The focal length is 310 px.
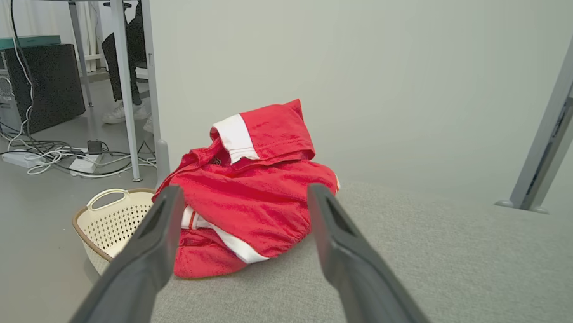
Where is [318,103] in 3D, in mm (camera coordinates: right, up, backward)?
(80, 146, -818)

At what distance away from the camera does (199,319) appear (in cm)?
25.0

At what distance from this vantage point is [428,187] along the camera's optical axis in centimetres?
81.6

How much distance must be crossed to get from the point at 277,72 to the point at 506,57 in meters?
0.49

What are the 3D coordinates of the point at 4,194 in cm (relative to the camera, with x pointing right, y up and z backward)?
(-107.7, -12.4, -106.4)

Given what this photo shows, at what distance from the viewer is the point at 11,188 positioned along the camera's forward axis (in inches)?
43.39

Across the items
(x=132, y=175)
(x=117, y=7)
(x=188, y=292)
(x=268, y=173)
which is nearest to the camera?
(x=188, y=292)

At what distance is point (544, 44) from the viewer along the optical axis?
0.66 metres

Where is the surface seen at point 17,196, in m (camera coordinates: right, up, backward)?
(-1.013, -0.132, -1.056)

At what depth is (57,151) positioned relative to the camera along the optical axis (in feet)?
4.29

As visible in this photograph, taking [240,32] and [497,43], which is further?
[240,32]

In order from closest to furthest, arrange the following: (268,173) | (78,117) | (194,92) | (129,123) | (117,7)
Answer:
(268,173) < (194,92) < (117,7) < (129,123) < (78,117)

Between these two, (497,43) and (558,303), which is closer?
(558,303)

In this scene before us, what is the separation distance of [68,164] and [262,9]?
1132mm

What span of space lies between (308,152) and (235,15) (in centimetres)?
55.9

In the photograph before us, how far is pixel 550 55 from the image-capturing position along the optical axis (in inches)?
26.04

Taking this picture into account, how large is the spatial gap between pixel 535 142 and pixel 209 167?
0.73 m

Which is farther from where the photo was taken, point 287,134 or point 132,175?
point 132,175

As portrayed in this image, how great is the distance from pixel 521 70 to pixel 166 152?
3.086 feet

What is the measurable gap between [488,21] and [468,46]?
56 millimetres

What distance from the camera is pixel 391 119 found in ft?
2.57

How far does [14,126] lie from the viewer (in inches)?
61.60

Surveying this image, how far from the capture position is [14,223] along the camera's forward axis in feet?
2.98
